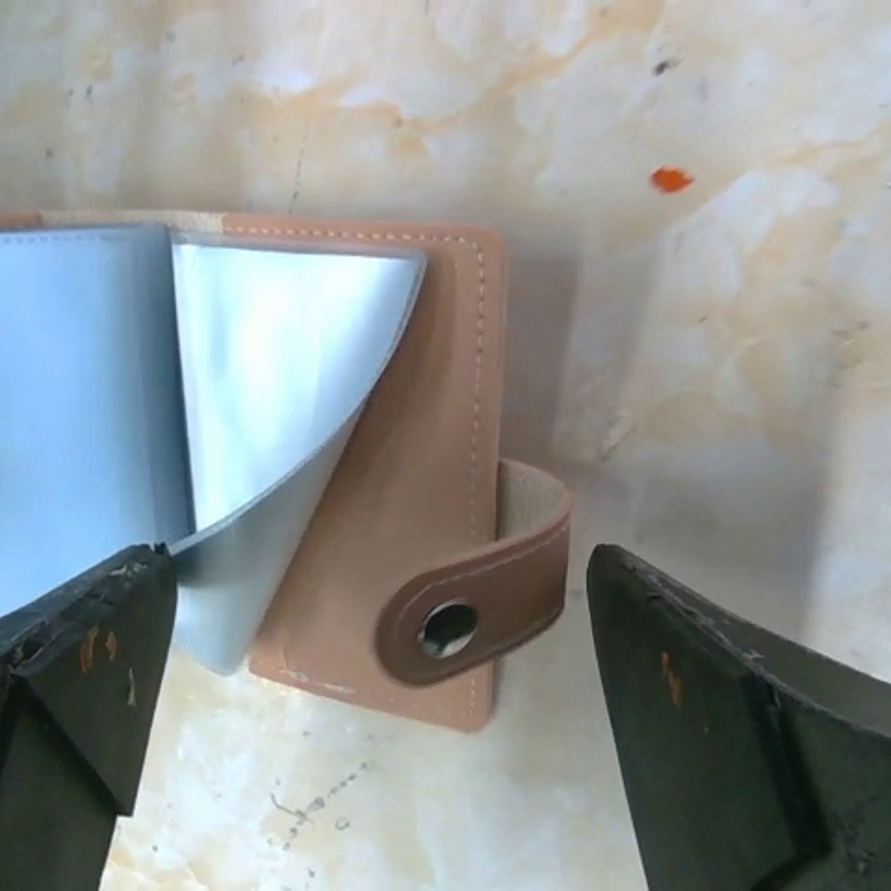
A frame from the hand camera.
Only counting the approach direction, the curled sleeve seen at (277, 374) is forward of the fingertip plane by 0.029 metres.
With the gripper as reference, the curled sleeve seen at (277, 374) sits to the left.
